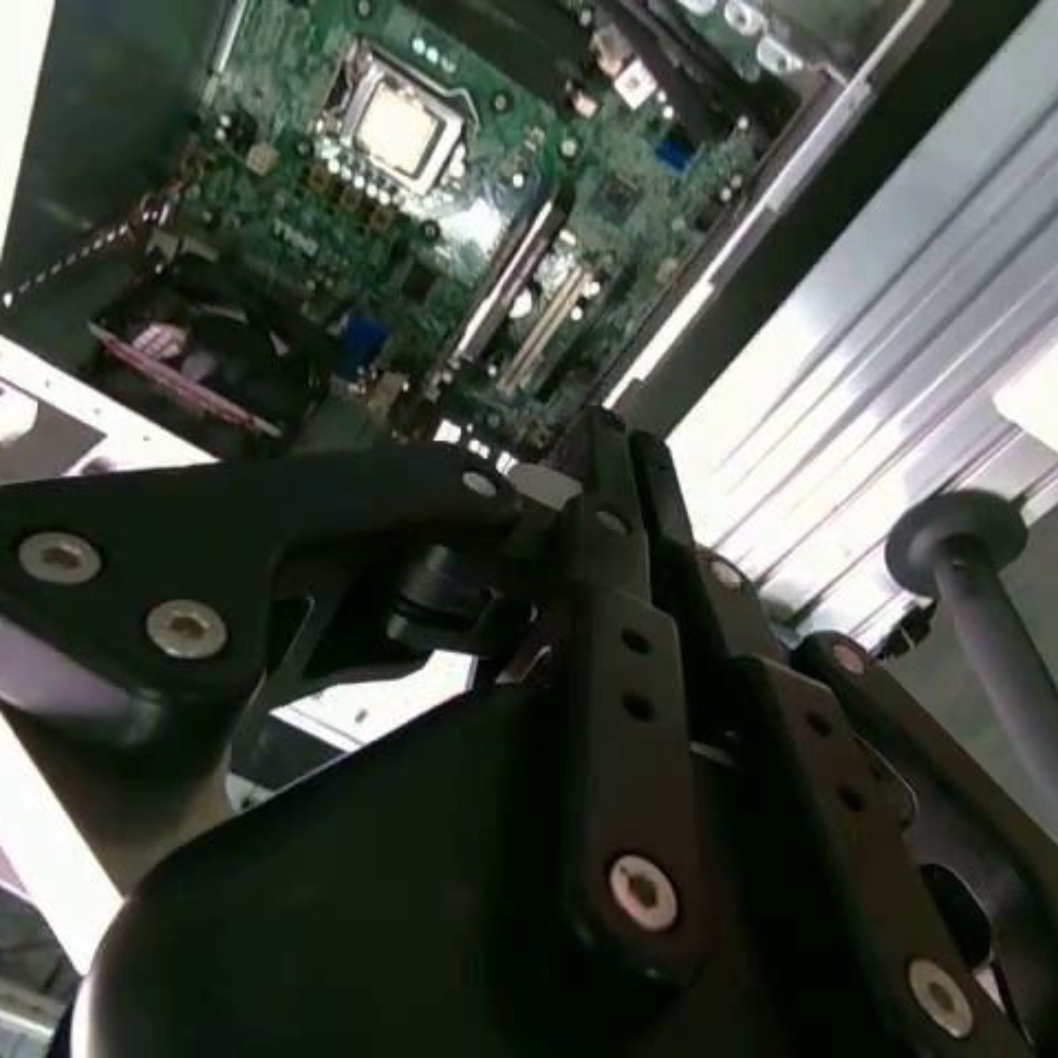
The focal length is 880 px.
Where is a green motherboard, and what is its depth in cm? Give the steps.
Pixel: (375, 166)
Opposite edges: (388, 419), (504, 65)
Apparent span = √((504 - 388)² + (419 - 65)²) = 373 px
Physical span ≈ 19.2 cm
Distance = focal length · physical span / apparent span = 880 · 19.2 / 373 = 45.3 cm
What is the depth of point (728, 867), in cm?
8.1
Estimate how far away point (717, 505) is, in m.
0.56
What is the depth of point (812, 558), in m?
0.57
